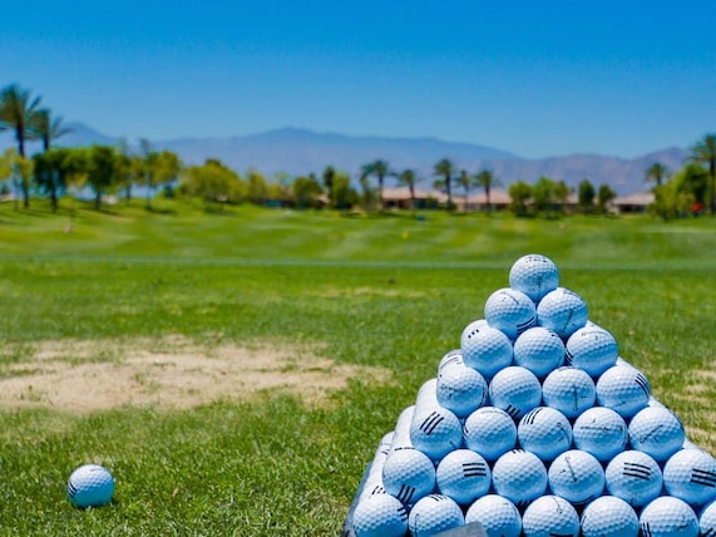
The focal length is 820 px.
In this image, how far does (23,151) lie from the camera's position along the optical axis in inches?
3098

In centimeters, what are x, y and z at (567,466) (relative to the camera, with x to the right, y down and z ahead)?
(134, 127, 525)

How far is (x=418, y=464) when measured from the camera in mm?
5337

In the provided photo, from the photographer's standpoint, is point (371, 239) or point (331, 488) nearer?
point (331, 488)

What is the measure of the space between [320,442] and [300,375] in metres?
3.20

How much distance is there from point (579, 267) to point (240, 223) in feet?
113

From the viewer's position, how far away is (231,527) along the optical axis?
607 cm

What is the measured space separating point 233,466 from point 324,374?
4.09 m

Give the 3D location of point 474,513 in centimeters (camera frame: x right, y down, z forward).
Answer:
(73, 154, 514)

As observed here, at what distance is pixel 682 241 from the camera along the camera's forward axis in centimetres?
4028

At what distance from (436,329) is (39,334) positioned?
7.43 m

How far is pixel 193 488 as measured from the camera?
693 cm

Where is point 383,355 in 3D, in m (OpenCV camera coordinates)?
(0.39, 1.35, 12.67)

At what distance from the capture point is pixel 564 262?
34173mm

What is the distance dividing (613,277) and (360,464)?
18.3 metres

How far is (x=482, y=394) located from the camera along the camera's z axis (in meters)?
5.67

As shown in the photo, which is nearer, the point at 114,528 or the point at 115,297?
the point at 114,528

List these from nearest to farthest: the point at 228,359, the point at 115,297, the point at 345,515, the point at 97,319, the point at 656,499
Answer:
the point at 656,499 → the point at 345,515 → the point at 228,359 → the point at 97,319 → the point at 115,297

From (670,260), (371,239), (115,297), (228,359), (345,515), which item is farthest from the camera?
(371,239)

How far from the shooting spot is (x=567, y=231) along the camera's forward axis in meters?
48.7

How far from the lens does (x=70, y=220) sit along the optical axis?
63267 millimetres

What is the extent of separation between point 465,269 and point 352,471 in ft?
70.5
